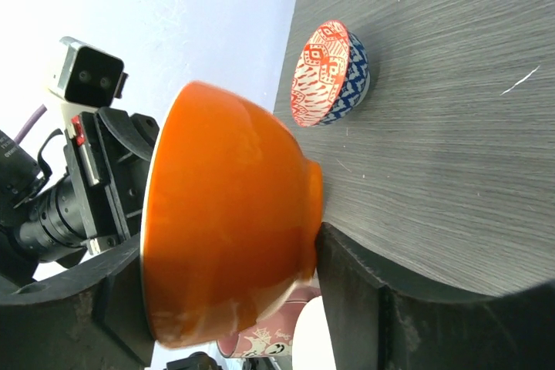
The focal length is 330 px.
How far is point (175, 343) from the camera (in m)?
0.11
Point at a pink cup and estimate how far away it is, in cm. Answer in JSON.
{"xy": [264, 341], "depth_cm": 32.8}
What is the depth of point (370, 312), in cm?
8.5
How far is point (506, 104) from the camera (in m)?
0.23
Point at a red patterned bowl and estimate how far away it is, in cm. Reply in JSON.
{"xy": [331, 72], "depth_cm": 35.1}
